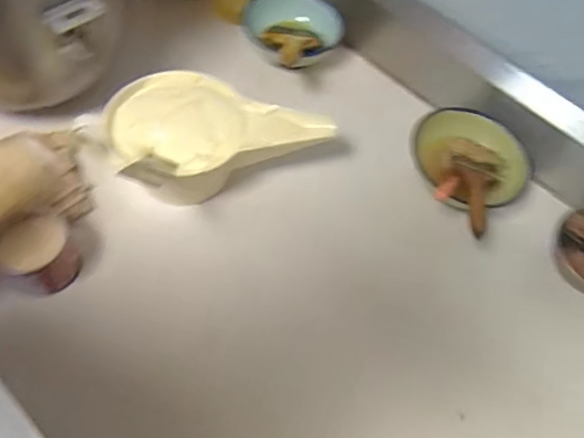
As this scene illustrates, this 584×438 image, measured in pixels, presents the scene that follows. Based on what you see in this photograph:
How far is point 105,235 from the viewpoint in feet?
2.288

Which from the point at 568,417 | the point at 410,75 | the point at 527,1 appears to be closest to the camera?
the point at 568,417

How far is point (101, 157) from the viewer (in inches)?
28.88

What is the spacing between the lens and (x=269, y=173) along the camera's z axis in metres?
0.772

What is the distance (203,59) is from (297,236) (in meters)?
0.398

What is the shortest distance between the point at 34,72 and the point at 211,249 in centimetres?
34.9

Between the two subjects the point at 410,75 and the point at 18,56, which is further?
the point at 410,75

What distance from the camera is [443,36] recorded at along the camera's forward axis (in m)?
0.776

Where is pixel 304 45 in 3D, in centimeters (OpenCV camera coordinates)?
(2.2, -28.6, 85.8)

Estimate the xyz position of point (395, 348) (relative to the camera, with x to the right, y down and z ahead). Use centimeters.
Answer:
(13.5, 16.8, 66.7)

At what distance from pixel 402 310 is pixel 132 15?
2.281ft

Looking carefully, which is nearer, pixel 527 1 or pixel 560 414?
pixel 560 414

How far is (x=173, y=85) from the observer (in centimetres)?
70.9

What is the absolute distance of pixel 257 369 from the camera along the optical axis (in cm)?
65.4

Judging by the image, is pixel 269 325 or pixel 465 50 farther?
pixel 465 50

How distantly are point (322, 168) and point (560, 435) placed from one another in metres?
0.468

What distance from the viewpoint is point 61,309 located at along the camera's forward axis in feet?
2.139

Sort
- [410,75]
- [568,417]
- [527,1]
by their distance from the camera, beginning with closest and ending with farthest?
1. [568,417]
2. [527,1]
3. [410,75]

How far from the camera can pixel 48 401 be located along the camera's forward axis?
1.959ft

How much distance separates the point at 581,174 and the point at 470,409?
15.13 inches

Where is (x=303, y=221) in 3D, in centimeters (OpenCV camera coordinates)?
(1.7, 0.4, 73.9)

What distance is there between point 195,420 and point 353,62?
0.646 meters

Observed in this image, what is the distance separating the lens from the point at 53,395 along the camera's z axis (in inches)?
23.73
